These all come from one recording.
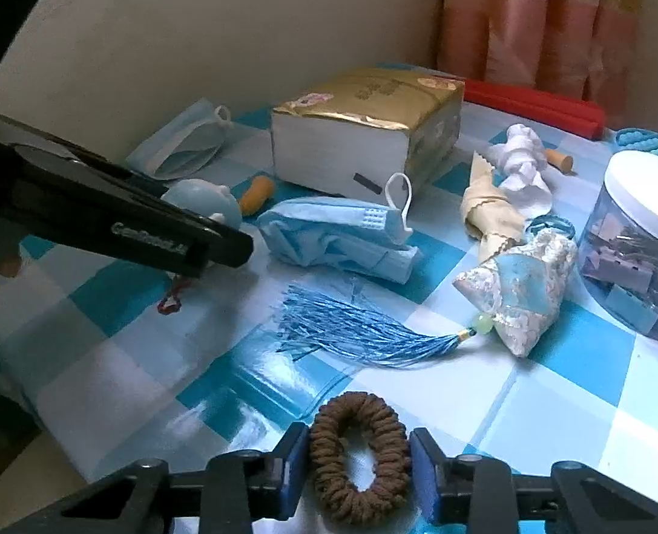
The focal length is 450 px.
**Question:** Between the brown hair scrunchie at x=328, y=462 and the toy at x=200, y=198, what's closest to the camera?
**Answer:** the brown hair scrunchie

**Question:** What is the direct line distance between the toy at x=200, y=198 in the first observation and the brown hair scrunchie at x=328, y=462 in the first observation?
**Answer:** 14.2 cm

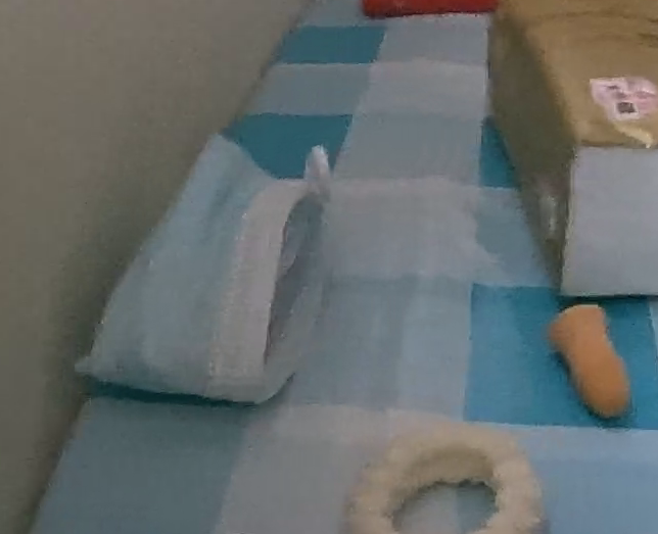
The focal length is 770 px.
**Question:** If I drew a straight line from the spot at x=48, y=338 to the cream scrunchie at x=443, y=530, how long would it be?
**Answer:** 11.3 cm

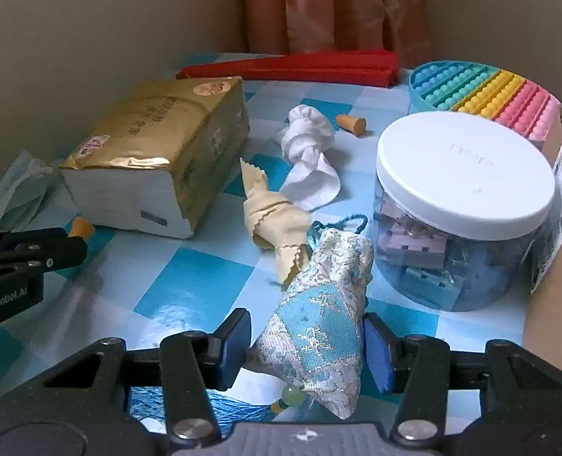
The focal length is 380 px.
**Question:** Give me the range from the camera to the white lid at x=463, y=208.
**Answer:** 14.7 cm

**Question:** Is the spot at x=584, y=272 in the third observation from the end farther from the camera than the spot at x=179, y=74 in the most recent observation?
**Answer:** no

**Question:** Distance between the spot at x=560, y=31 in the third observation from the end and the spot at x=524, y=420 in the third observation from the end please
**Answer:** 61.4 cm

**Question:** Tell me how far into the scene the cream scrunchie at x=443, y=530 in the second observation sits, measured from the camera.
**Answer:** 16.1 cm

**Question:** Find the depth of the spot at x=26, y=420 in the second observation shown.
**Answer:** 18.1 cm

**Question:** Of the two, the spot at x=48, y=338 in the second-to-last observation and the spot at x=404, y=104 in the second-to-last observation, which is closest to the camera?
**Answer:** the spot at x=48, y=338 in the second-to-last observation

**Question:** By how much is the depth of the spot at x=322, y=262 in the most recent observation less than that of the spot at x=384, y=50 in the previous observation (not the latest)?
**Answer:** 22.3 cm

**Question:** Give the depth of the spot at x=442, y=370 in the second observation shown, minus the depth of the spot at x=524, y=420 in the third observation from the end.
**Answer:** 3.6 cm

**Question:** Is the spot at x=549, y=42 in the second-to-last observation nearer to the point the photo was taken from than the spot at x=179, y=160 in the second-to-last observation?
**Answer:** yes

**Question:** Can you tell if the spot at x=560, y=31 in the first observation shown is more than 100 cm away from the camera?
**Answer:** no

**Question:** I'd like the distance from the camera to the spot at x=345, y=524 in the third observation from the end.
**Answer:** 13.5 cm

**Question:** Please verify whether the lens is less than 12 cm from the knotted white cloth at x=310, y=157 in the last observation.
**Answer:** no

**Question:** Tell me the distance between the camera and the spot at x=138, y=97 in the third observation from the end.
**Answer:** 32.8 cm

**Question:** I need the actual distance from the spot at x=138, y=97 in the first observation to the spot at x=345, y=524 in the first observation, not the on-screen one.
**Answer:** 34.0 cm

